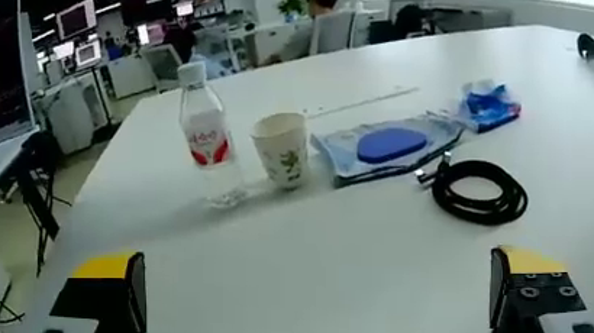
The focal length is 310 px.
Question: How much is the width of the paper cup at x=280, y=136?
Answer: 2.3 inches

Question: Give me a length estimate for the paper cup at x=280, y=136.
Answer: 3.8 inches

